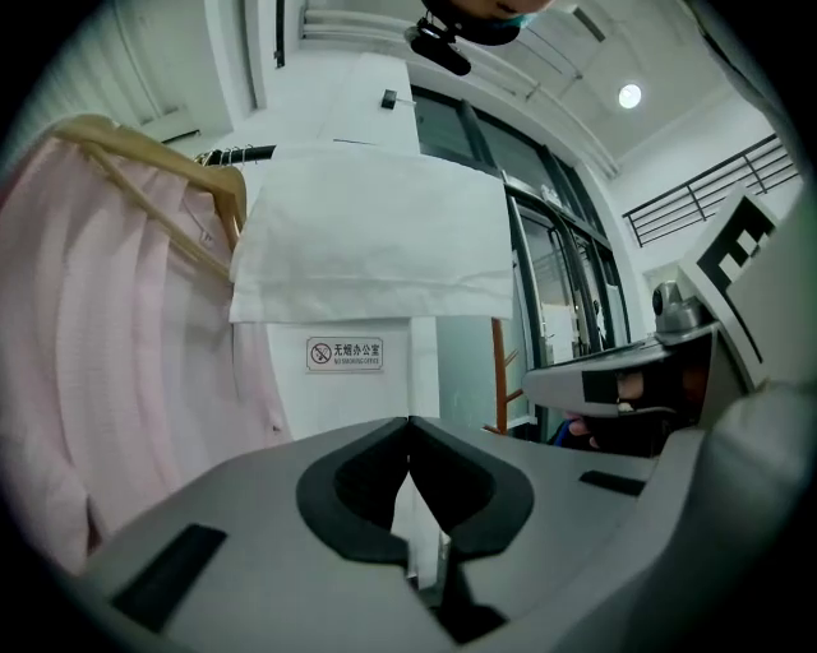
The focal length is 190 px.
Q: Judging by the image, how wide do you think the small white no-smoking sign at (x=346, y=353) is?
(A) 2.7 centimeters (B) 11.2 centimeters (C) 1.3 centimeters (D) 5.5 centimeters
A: B
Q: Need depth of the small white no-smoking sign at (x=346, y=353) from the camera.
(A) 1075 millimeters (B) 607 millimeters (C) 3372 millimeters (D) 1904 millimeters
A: B
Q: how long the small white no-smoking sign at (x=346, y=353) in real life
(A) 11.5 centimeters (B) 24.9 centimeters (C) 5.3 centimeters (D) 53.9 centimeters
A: B
